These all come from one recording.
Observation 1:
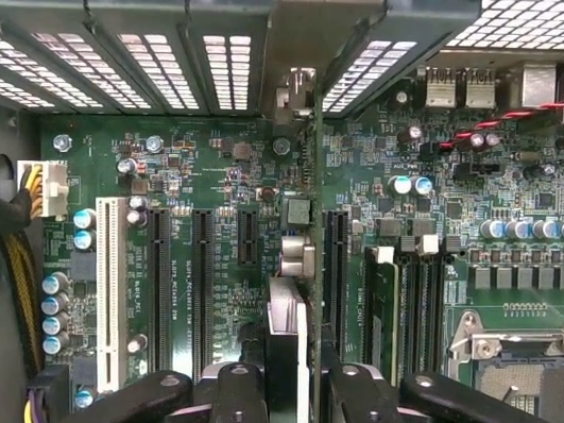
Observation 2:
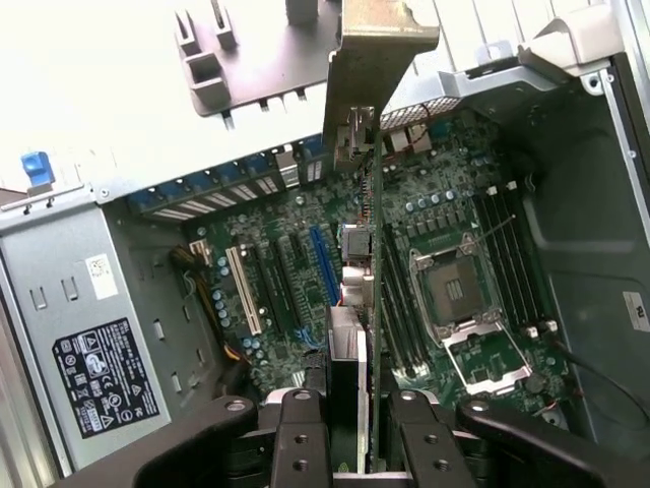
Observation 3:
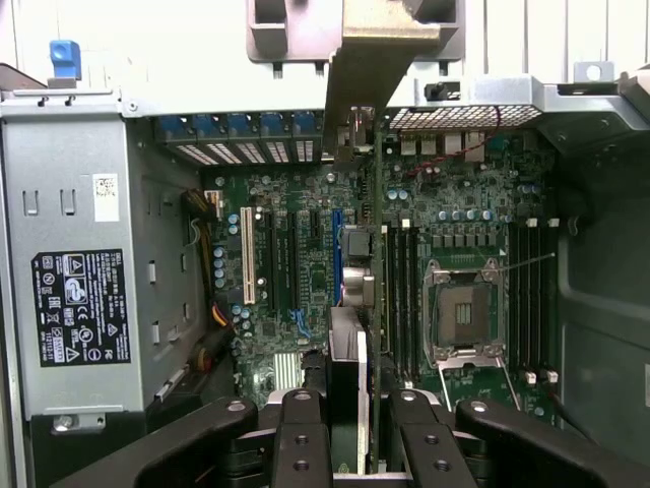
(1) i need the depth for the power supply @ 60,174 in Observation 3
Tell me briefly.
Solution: Roughly 21.6 cm.
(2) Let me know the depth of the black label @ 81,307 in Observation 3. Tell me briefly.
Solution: Around 22.0 cm.
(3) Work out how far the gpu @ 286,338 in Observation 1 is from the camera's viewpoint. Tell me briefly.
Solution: Estimated at 11.9 cm.
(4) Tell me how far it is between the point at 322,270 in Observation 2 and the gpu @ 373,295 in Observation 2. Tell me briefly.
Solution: About 26.2 cm, straight-line.
